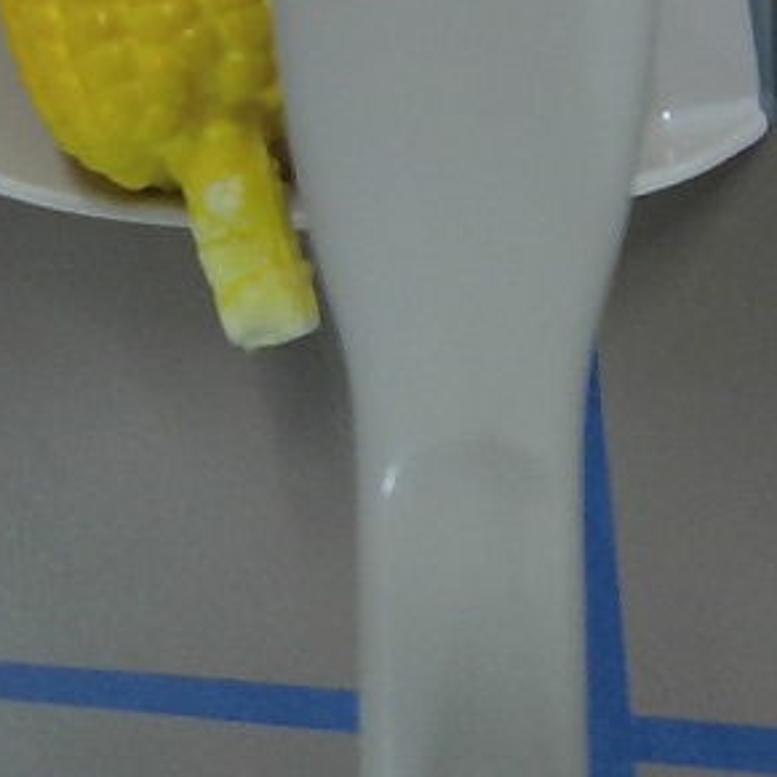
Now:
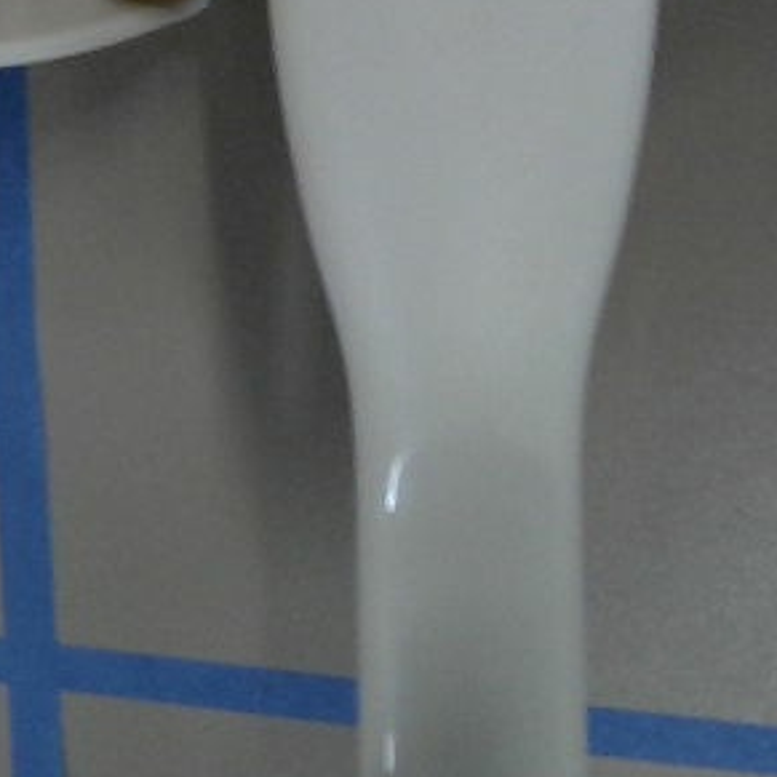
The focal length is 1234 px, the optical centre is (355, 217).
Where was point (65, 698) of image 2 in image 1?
[640, 768]
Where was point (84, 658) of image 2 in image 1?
[658, 728]
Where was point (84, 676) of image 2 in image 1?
[659, 747]
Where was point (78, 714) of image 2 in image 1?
out of view
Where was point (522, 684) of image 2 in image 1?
out of view
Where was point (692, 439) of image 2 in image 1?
out of view
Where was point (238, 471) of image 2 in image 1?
out of view
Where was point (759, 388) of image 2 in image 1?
out of view
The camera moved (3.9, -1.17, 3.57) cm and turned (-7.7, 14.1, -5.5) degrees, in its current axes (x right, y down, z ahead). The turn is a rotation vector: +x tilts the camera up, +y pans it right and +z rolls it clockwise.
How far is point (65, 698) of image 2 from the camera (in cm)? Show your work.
Match in image 1: (640, 768)
Lens distortion: small
Corrected for the turn = (640, 768) rotated by (7.7, -14.1, 5.5) degrees = (283, 579)
Shift in x = 283 - 65 = 218 px
Pixels from centre = 283 - 355 = -72 px
Depth = (focal length * move right - pixels from centre * move ahead) / shift = (1234 * 3.9 - (-72) * 3.57) / 218 = (4812.6 - (-257.04)) / 218 = 5069.64 / 218 = 23.3 cm
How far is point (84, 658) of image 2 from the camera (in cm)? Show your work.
Match in image 1: (658, 728)
Lens distortion: small
Corrected for the turn = (658, 728) rotated by (7.7, -14.1, 5.5) degrees = (303, 543)
Shift in x = 303 - 84 = 219 px
Pixels from centre = 303 - 355 = -52 px
Depth = (focal length * move right - pixels from centre * move ahead) / shift = (1234 * 3.9 - (-52) * 3.57) / 219 = (4812.6 - (-185.64)) / 219 = 4998.24 / 219 = 22.8 cm
